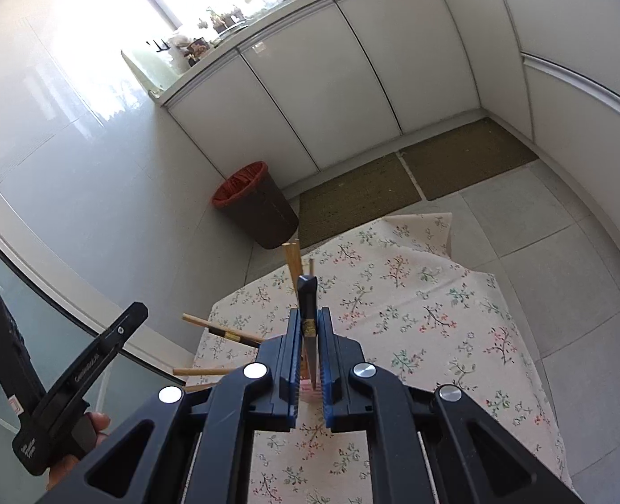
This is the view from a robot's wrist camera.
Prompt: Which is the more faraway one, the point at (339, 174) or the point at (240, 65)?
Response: the point at (339, 174)

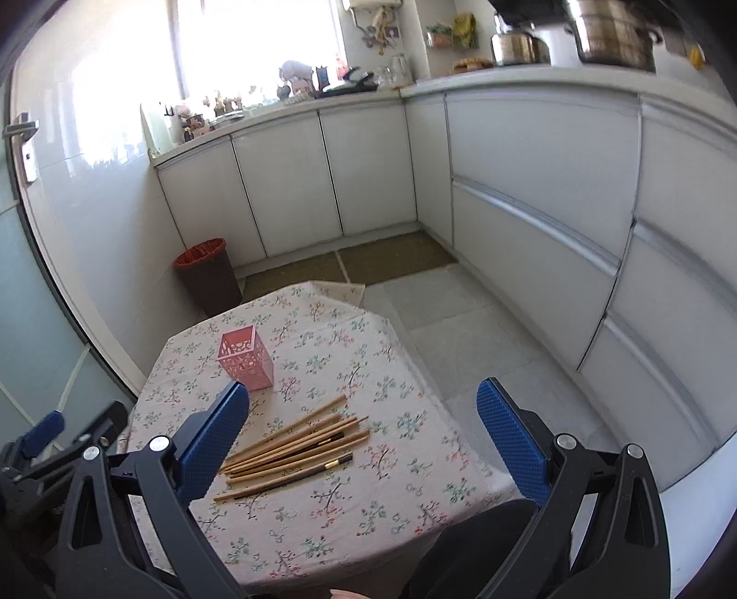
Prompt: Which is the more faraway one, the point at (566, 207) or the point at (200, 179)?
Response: the point at (200, 179)

